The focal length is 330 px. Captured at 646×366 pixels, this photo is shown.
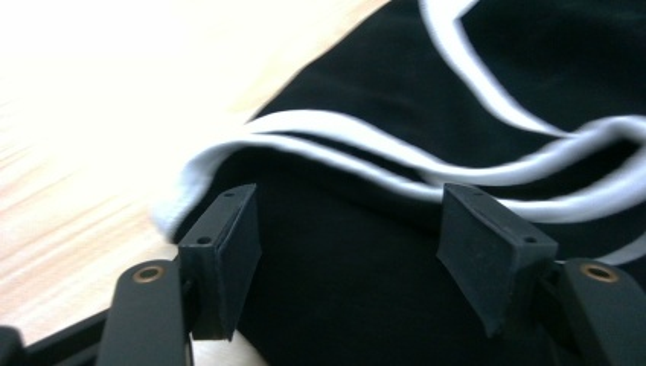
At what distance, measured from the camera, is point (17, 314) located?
0.103m

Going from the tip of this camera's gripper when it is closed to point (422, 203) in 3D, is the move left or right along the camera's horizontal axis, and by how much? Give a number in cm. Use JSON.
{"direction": "right", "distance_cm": 2.1}

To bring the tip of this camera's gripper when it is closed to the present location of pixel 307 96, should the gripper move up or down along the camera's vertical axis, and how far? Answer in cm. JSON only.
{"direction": "up", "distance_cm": 4.4}

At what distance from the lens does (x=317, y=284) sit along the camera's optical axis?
9.2 centimetres

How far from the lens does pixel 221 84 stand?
15.8cm

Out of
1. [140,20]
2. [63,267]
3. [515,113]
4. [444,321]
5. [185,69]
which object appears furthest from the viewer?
[140,20]

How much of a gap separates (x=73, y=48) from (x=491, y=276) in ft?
0.696

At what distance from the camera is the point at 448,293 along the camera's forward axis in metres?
0.091

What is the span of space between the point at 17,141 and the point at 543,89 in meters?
0.227

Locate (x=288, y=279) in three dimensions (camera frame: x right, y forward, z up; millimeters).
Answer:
(-9, 93, -27)

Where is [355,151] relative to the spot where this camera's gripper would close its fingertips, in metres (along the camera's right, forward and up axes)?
(0.002, 0.007, 0.018)

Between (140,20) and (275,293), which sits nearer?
(275,293)

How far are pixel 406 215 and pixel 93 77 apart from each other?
0.160 metres

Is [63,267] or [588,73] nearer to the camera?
[63,267]

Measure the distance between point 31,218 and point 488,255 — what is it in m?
0.150

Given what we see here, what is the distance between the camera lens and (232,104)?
15.1 cm

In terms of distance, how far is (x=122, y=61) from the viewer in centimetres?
16.5

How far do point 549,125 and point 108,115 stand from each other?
0.612 feet

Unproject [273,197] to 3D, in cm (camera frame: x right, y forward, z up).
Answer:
(-1.6, 10.8, -0.5)

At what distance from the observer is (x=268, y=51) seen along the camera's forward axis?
172mm

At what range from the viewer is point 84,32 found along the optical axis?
0.176 metres

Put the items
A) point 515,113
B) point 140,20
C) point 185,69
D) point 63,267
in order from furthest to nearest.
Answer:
point 140,20
point 185,69
point 515,113
point 63,267

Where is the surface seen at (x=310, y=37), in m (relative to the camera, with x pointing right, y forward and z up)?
(-0.006, 0.178, 0.079)

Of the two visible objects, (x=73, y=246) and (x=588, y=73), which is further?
(x=588, y=73)

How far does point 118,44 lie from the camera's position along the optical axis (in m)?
0.172

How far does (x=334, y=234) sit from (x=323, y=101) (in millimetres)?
65

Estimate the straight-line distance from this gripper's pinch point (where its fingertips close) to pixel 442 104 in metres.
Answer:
0.063
